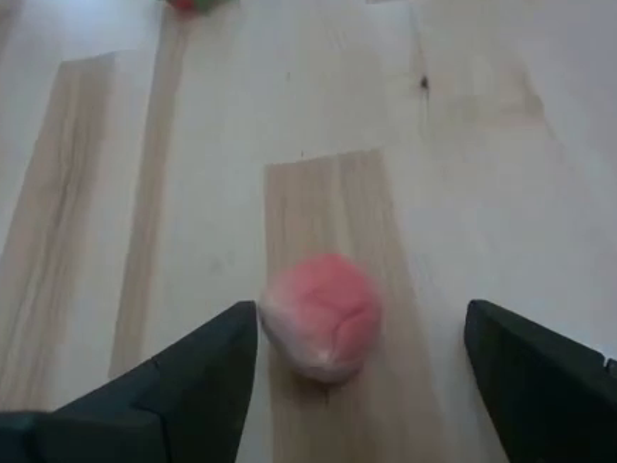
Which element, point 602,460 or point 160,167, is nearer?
point 602,460

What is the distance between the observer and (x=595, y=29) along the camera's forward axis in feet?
0.515

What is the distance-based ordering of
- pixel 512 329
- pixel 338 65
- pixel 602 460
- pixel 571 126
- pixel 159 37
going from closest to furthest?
pixel 602 460 < pixel 512 329 < pixel 571 126 < pixel 338 65 < pixel 159 37

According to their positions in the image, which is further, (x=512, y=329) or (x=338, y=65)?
(x=338, y=65)

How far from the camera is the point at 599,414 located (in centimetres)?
6.1

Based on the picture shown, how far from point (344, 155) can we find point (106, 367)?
92mm

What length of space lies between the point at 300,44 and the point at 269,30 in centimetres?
1.7

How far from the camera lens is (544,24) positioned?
0.532ft

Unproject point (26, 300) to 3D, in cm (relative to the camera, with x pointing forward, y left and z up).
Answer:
(13.8, 8.4, -2.1)

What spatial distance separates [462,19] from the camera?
0.171 meters

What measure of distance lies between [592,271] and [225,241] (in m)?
0.100

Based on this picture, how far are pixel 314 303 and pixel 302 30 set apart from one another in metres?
0.126

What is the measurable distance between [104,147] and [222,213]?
5.8cm

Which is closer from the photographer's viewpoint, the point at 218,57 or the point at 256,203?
the point at 256,203

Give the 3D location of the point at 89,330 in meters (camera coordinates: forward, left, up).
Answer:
(0.130, 0.061, -0.028)

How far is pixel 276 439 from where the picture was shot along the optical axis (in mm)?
107

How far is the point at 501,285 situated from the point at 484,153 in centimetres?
4.3

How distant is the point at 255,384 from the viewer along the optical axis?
0.374ft

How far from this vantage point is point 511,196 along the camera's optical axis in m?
0.129

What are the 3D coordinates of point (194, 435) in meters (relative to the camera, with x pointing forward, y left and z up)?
(0.067, 0.017, -0.030)

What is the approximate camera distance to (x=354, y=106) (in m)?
0.157

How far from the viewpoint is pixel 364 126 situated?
0.497ft

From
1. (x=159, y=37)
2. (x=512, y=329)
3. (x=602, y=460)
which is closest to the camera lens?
(x=602, y=460)
